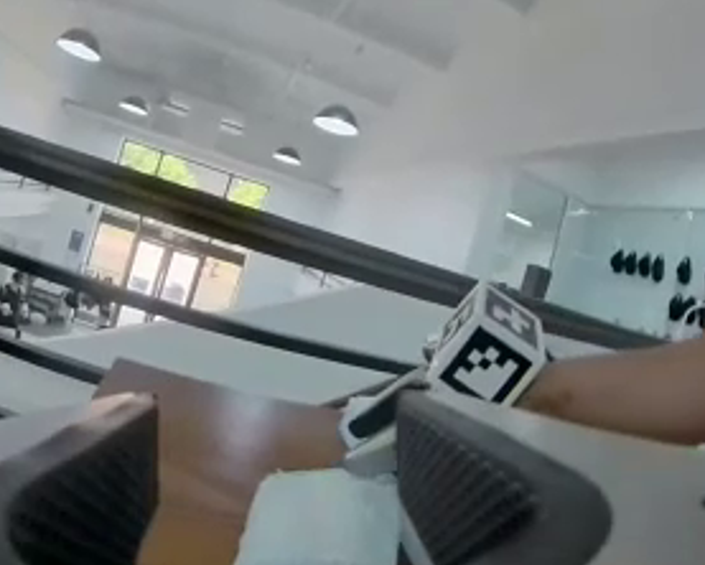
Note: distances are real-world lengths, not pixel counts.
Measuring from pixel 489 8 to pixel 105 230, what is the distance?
6.46 m

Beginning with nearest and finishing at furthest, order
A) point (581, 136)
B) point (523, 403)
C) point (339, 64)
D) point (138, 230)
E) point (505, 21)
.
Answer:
point (523, 403)
point (581, 136)
point (505, 21)
point (339, 64)
point (138, 230)

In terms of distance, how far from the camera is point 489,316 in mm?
297

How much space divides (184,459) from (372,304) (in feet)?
6.93

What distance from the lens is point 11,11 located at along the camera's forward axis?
3.04 m

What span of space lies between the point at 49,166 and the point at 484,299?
71.2 cm

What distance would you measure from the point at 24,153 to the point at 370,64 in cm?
518.1

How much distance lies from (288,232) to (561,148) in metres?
2.86

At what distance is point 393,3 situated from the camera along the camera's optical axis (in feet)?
11.71

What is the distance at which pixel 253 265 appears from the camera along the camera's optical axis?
20.630 feet

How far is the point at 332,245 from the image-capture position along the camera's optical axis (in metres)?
0.76

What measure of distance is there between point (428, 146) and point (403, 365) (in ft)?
13.71

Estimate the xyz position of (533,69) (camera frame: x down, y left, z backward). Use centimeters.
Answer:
(-186.1, -173.9, -310.9)

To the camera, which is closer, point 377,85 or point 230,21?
point 230,21

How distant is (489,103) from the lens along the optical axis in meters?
3.62

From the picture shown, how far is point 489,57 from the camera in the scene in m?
3.72

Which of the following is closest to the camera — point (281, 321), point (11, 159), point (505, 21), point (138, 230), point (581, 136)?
point (11, 159)

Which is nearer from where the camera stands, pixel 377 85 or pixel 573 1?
pixel 573 1

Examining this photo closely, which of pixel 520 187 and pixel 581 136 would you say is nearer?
pixel 581 136

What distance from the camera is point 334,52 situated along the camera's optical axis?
15.225ft

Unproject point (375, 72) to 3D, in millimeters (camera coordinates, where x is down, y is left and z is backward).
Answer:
(-2961, -415, -4972)

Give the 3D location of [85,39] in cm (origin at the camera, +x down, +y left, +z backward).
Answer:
(-251.7, 276.8, -286.5)

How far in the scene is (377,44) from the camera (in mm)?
4183
